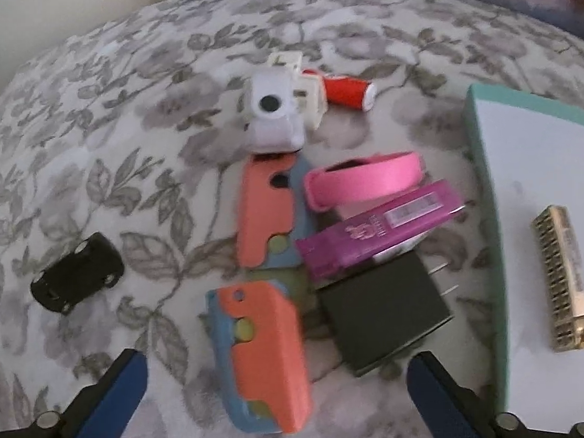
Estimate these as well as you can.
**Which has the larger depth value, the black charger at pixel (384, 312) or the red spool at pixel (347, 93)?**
That's the red spool.

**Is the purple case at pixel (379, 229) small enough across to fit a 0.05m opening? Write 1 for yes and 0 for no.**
1

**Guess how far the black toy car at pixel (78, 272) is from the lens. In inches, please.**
About 7.0in from the camera.

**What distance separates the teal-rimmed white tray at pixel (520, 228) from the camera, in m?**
0.152m.

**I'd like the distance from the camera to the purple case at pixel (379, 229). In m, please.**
I'd estimate 0.135m.

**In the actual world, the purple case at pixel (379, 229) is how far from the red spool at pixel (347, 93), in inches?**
Estimated: 4.5in.

